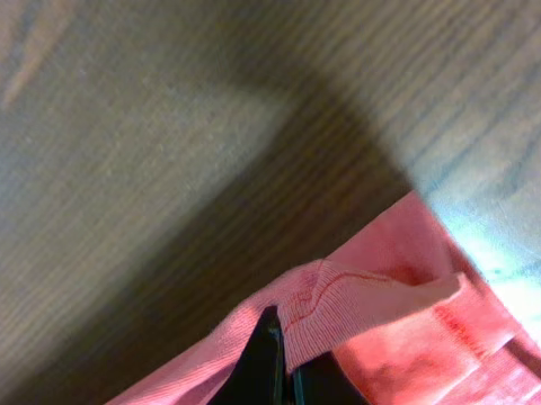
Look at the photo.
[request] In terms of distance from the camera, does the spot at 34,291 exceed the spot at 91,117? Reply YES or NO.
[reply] YES
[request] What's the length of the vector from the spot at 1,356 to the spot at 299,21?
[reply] 25.6 cm
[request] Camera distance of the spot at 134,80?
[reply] 16.2 cm
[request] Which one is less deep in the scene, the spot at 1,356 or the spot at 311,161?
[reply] The spot at 311,161
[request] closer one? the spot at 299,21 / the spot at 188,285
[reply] The spot at 299,21
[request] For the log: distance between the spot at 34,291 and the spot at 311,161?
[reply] 17.2 cm
